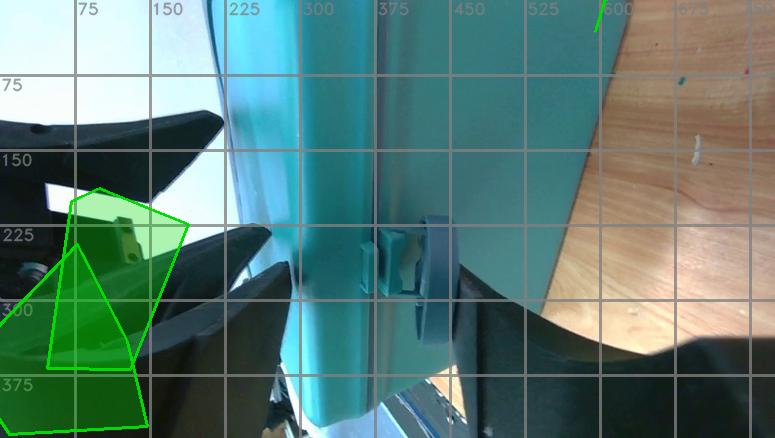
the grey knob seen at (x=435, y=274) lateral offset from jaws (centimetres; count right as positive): 2.2
